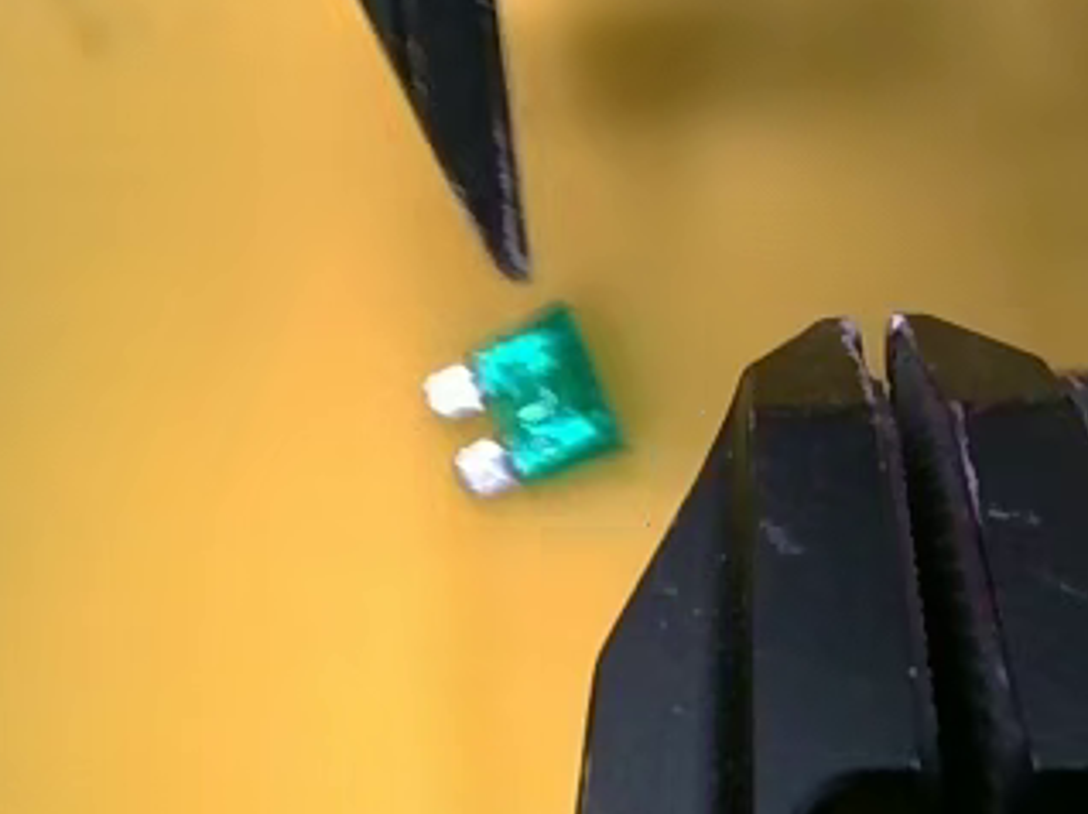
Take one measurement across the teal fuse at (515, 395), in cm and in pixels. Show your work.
Actual size ≈ 1.6 cm
Endpoints: (493, 343), (550, 475)
Size in pixels = √((550 − 493)² + (475 − 343)²) = 144 px
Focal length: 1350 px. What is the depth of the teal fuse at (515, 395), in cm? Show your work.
Depth = focal length × actual size ÷ size in pixels = 1350 × 1.6 ÷ 144 = 15.0 cm
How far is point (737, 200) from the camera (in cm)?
16.1
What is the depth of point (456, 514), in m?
0.145
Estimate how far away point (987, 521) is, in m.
0.069
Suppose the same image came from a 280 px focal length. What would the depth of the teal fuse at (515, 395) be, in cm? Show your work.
Depth = focal length × actual size ÷ size in pixels = 280 × 1.6 ÷ 144 = 3.1 cm
